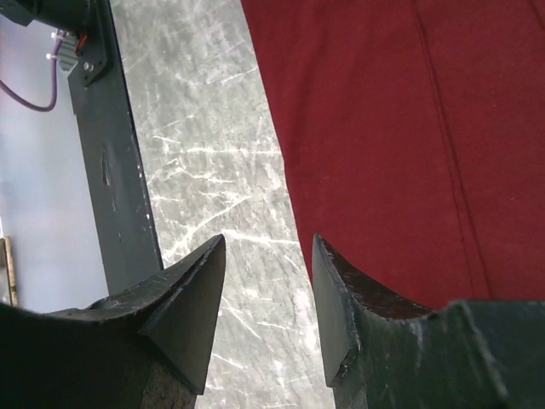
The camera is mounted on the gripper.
Q1. Does the ray from the fingers go within 4.6 centimetres of the red cloth at pixel 407,106?
A1. no

Q2. what's the forward distance to the red cloth at pixel 407,106 from the fingertips along the gripper's pointing direction
Answer in cm.
A2. 11.6 centimetres from the fingertips.

